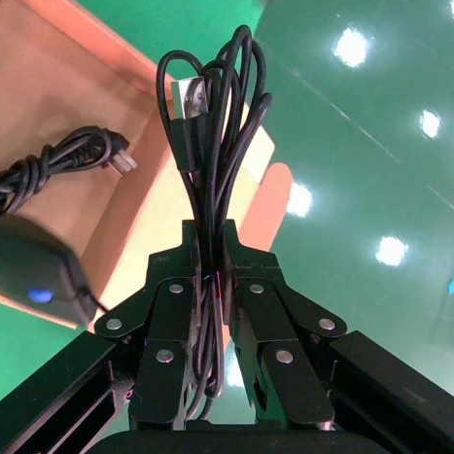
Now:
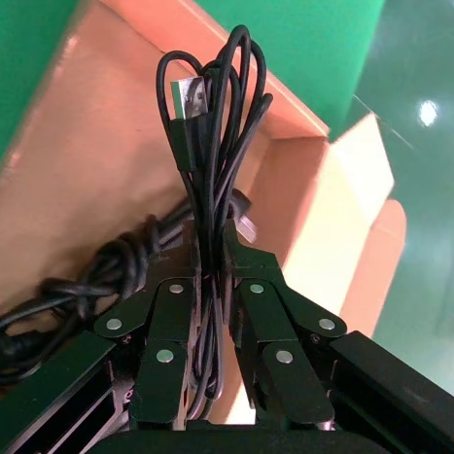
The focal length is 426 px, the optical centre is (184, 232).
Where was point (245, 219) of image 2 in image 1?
[128, 157]
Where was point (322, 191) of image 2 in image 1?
hidden
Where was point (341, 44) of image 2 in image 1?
[223, 37]
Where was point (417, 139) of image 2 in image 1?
[320, 124]
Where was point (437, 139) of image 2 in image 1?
[342, 126]
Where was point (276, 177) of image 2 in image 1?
[153, 129]
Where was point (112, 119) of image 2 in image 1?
[22, 76]
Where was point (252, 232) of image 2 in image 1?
[130, 168]
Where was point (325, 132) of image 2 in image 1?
hidden
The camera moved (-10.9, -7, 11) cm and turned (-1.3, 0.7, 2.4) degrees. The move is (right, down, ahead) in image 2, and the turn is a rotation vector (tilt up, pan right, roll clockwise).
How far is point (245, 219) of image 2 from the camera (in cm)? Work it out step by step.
Same point in image 1: (128, 157)
Lens distortion: small
With the camera's turn undone = (128, 157) rotated by (1.3, -0.7, -2.4) degrees = (119, 149)
Parallax in x = 119 - 245 = -126 px
Pixels from centre = 119 - 184 = -65 px
Depth = (focal length * move right - pixels from centre * move ahead) / parallax = (426 * (-10.9) - (-65) * 11) / (-126) = (-4643.4 - (-715)) / (-126) = -3928.4 / (-126) = 31.2 cm
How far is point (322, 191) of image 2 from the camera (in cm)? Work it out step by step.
Same point in image 1: hidden, so can't triangulate
Depth: about 30.9 cm
